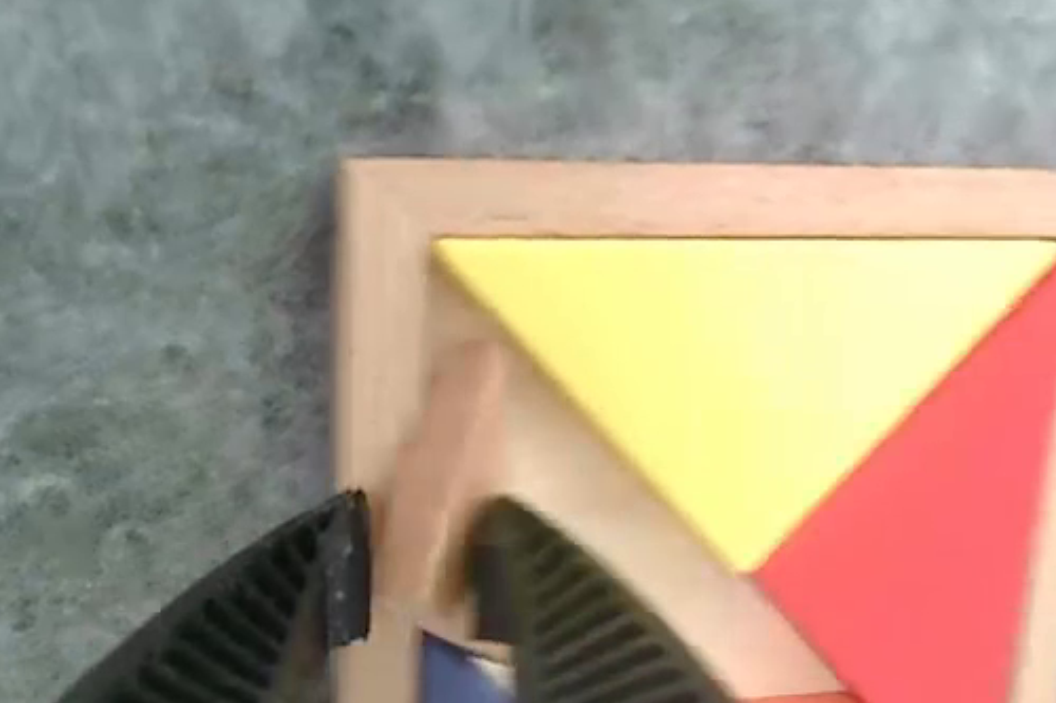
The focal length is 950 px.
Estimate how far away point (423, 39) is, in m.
0.123
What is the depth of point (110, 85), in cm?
11.5
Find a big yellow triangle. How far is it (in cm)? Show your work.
Position in the image: (742, 366)
Endpoints: (747, 239), (747, 566)
Apparent size = 566 − 239 = 327 px
True size ≈ 4.8 cm
Depth = focal length × true size / apparent size = 950 × 4.8 / 327 = 13.9 cm
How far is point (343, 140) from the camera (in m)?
0.123
